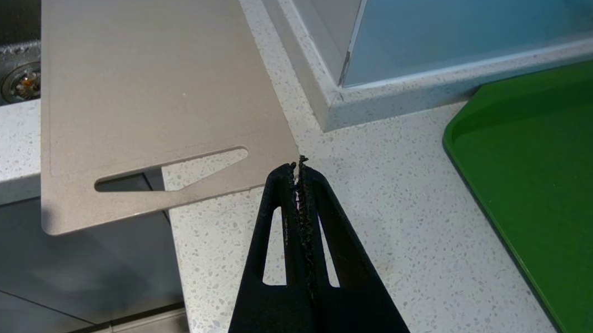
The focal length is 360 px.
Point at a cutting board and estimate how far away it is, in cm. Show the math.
Pixel: (160, 100)
Endpoints: (41, 111), (282, 111)
Span in pixels = 282 - 41 = 241 px
Actual span ≈ 26.2 cm
Depth = focal length · actual span / span in pixels = 360 · 26.2 / 241 = 39.1 cm
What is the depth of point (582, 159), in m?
0.366
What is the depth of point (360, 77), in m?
0.341
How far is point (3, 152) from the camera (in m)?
0.373
